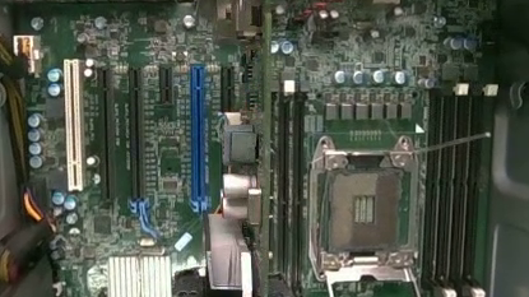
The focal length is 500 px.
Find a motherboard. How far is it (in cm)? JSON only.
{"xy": [154, 106], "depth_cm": 34.0}
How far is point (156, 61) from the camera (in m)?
0.337
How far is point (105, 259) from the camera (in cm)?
34.9
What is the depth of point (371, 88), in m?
0.343
